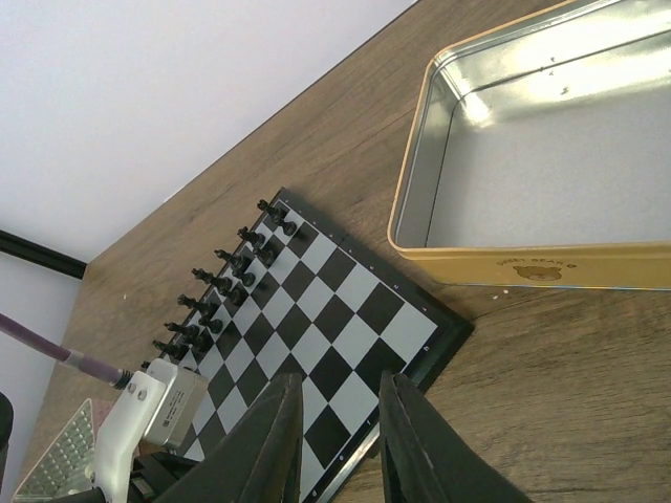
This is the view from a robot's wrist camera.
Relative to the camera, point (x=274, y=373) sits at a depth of 352 mm.
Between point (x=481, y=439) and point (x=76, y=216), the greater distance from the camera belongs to point (x=76, y=216).
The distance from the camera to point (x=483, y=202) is 309 mm.
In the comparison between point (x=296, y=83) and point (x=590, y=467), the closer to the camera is point (x=590, y=467).
